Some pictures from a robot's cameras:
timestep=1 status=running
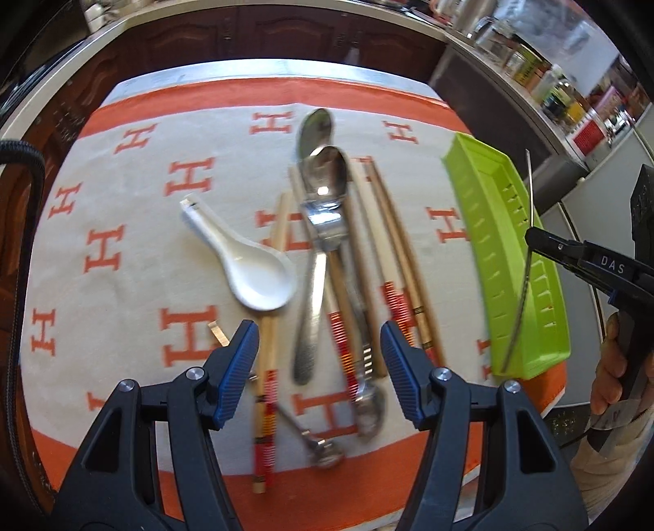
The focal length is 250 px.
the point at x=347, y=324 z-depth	0.181 m.
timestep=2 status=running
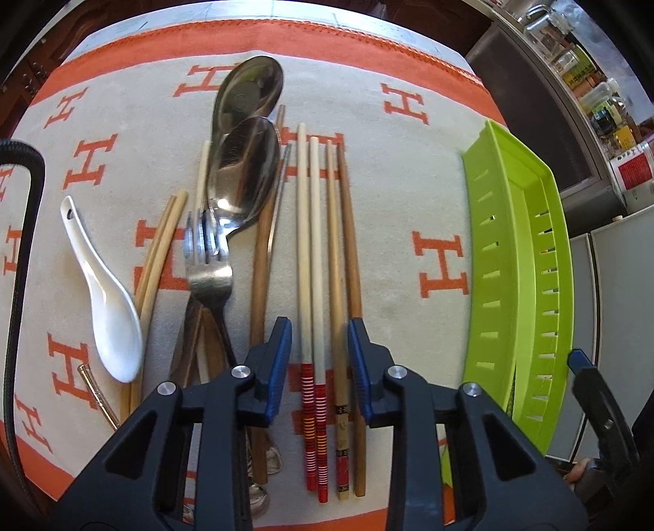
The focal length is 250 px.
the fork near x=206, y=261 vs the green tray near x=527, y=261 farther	The green tray.
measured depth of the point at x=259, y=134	0.121 m.
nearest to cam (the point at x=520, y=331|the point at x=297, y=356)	The point at x=297, y=356.
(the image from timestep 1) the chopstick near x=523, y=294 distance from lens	0.168 m.
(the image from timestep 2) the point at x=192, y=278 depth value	0.104 m.
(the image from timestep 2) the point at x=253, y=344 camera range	0.119 m.
